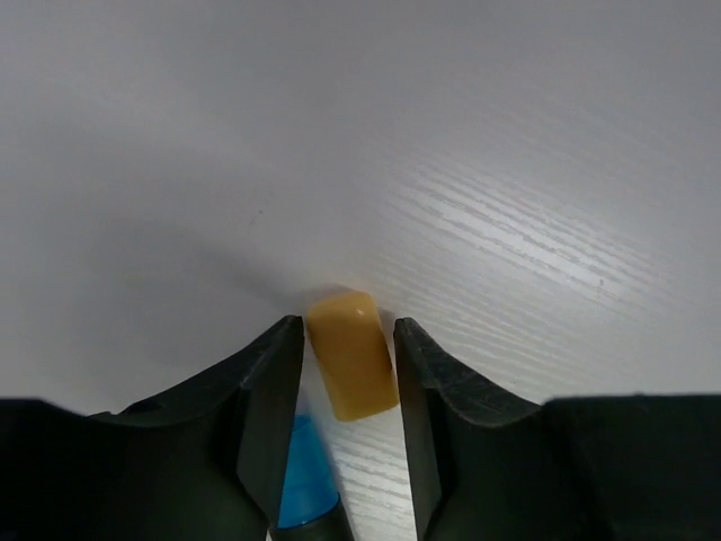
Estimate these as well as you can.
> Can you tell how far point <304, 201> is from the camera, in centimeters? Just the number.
14.6
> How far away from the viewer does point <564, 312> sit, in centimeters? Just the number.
15.6
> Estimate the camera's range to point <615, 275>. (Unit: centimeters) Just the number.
15.5
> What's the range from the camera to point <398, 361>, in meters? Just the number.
0.129
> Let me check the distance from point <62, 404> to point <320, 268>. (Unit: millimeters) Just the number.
100
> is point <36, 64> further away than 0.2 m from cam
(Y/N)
N
